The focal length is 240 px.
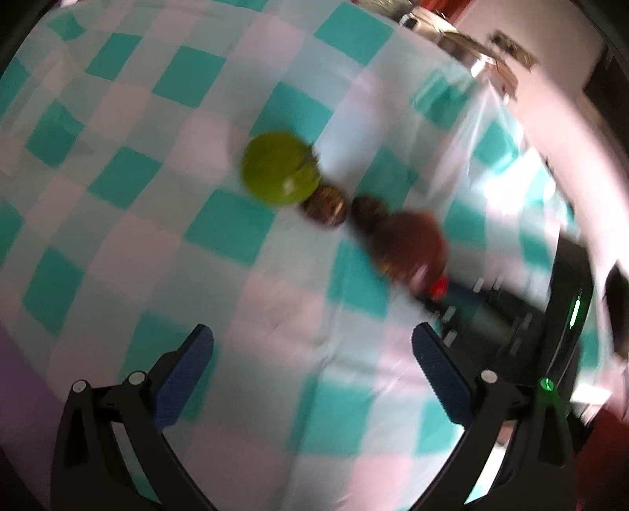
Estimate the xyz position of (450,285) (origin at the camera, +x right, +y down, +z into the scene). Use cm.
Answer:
(12.8, 2.4, 20.1)

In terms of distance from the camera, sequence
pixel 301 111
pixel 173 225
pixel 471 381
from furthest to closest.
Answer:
pixel 301 111 > pixel 173 225 > pixel 471 381

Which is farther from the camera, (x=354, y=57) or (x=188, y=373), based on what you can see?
(x=354, y=57)

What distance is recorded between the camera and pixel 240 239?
0.555ft

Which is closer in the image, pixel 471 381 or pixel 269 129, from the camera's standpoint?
pixel 471 381

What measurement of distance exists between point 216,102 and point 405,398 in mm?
294

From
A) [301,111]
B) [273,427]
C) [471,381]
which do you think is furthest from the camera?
[301,111]

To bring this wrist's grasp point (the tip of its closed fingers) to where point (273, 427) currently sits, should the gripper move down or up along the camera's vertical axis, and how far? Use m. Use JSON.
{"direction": "down", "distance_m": 0.068}

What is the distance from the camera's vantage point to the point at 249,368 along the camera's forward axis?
13.4cm

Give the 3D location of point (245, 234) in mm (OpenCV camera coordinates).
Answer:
(-49, -19, 172)

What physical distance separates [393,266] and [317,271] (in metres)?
0.057

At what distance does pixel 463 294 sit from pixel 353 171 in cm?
15.3

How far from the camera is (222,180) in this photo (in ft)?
0.599

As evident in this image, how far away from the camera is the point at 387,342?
6.98 inches

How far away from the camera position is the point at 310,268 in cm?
18.1

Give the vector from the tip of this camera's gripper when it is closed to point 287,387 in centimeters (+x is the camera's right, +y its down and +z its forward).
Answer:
(-1.6, 4.5, 0.7)

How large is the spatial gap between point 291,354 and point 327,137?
7.03 inches

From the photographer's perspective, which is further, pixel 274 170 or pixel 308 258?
pixel 308 258

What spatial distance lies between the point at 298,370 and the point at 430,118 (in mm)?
253

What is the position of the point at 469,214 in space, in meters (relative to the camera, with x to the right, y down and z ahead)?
(0.184, -0.055, 0.240)

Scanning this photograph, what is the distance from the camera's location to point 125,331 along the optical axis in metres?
0.112

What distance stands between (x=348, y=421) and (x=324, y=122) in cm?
23.8

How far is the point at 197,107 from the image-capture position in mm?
165

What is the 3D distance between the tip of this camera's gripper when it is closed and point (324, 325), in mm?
37

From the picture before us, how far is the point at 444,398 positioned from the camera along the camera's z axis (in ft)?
0.237

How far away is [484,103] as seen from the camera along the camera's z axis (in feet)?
0.549

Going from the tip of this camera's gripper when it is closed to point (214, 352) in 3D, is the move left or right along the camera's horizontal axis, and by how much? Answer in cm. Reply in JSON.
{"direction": "left", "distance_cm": 6.0}
